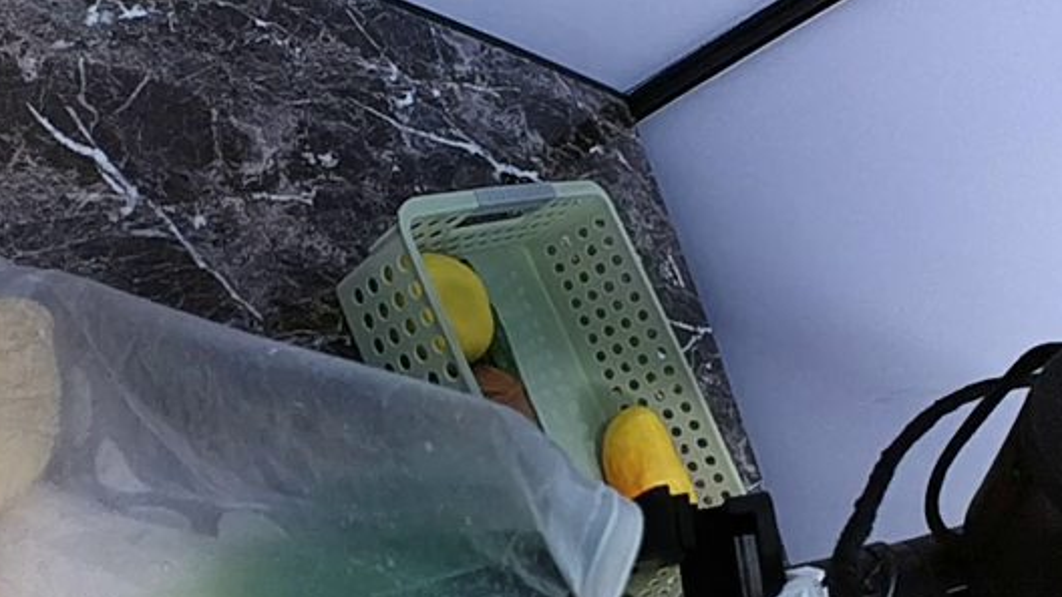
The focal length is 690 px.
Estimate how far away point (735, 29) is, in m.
0.809
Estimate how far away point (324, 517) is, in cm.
21.1
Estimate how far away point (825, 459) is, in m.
0.736
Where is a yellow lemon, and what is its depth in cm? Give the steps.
Pixel: (465, 300)
Edge pixels: (446, 256), (485, 348)
Apparent size = √((485 - 446)² + (348 - 256)²) = 100 px
Real size ≈ 5.7 cm
Distance from the camera = focal length · real size / apparent size = 690 · 5.7 / 100 = 39.3 cm
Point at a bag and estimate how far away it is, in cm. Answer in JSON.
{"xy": [228, 531], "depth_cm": 20.5}
